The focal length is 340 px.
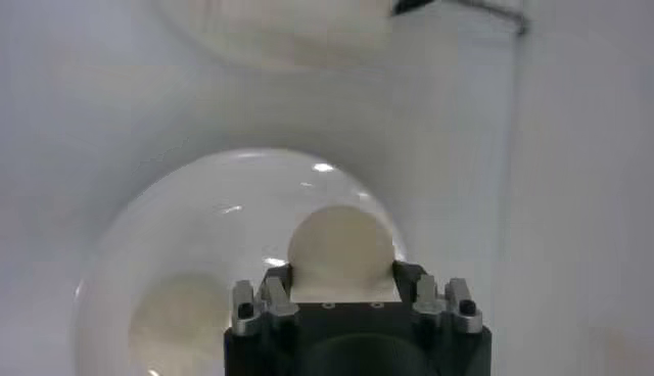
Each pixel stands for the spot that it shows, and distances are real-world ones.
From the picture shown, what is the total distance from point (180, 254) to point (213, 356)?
10.4cm

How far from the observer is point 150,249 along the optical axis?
294 millimetres

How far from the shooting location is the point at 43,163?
10.90 inches

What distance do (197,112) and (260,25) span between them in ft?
0.348

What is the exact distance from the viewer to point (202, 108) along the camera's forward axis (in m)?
0.317

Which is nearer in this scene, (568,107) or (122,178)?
(122,178)

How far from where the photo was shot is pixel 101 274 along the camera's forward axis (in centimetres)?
27.5

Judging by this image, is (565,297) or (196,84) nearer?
(196,84)

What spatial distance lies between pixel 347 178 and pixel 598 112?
0.935ft

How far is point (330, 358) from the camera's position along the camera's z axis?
13.0 cm

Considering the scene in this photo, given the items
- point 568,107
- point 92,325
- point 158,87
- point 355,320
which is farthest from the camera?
point 568,107

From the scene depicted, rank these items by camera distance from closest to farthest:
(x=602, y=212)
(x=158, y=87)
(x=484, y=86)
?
1. (x=158, y=87)
2. (x=602, y=212)
3. (x=484, y=86)

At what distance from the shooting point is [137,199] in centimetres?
27.5

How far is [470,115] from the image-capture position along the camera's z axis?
16.58 inches

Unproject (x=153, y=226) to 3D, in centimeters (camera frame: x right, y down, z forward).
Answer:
(-15.2, 2.8, 29.0)

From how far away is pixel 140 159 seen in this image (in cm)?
30.1

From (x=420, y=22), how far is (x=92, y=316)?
1.459 ft

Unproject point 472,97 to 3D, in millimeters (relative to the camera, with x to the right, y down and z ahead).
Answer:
(180, -122, 422)

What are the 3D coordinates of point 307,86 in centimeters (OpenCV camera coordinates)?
(-2.3, -11.2, 35.1)

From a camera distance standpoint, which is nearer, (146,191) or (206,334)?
(146,191)

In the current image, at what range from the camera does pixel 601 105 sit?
1.188ft

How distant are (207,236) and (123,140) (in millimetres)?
113

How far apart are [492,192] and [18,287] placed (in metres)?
0.499
